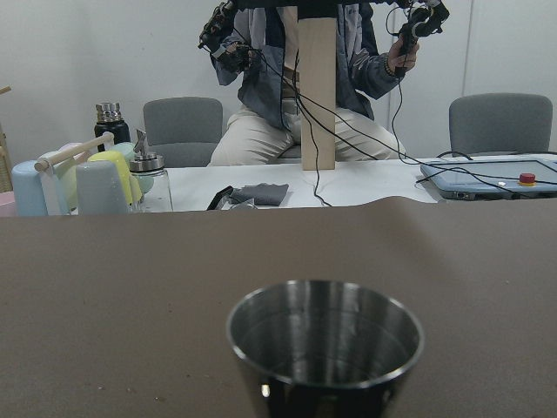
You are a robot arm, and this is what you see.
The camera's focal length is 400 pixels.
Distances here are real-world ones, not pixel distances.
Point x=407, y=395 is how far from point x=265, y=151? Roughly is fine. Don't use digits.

One hundred twenty centimetres

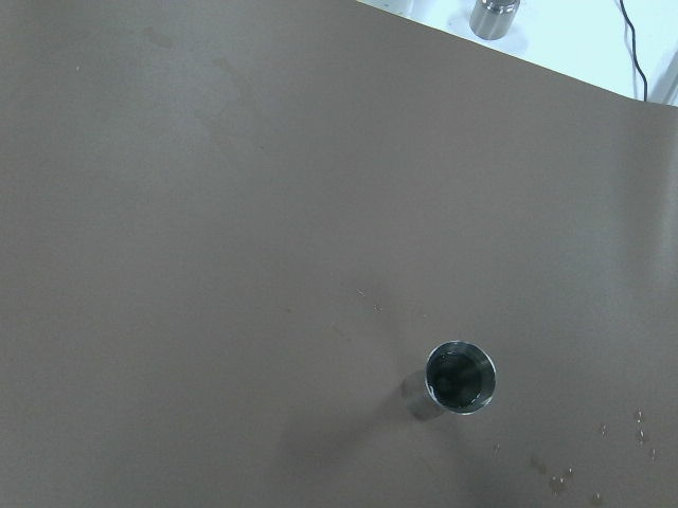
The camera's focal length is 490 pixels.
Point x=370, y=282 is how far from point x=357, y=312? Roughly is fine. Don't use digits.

Three centimetres

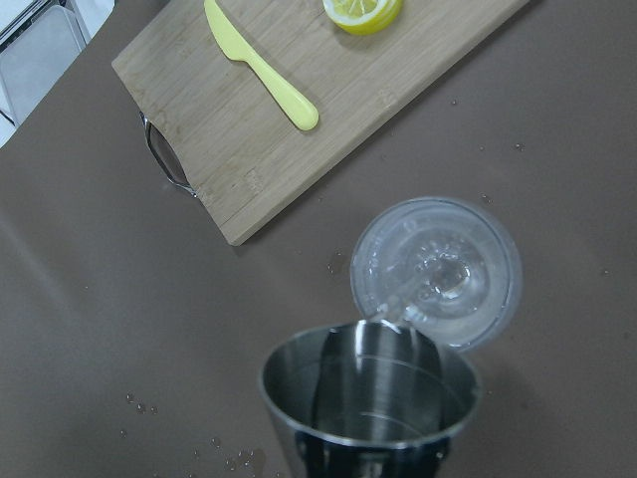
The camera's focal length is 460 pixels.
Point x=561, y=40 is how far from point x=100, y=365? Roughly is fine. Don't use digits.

Fifty-one centimetres

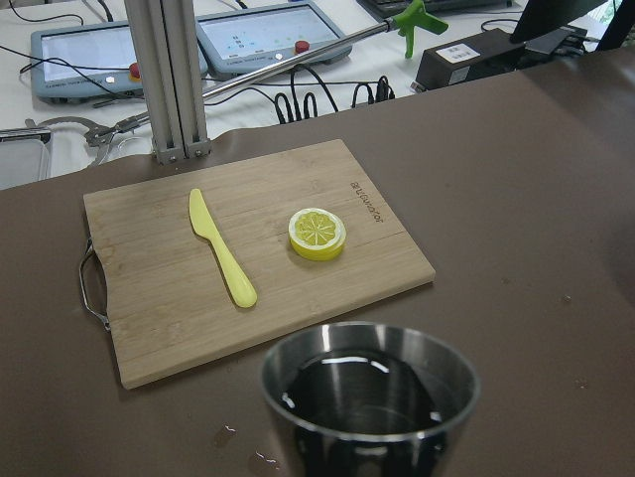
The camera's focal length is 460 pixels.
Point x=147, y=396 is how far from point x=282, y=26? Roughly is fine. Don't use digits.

Eighty-four centimetres

